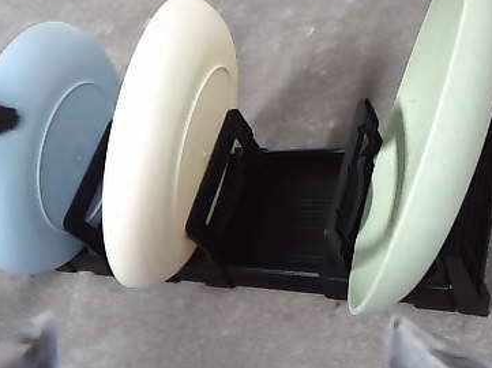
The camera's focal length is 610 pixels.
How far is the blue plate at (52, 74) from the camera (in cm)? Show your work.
Actual span ≈ 18.3 cm
Opposite edges: (8, 269), (65, 24)
Span in pixels = sqrt((65 - 8)^2 + (269 - 24)^2) = 252 px
Depth = focal length * actual span / span in pixels = 610 * 18.3 / 252 = 44.3 cm
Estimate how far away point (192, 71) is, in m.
0.352
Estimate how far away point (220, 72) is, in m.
0.396
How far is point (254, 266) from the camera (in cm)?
44.1
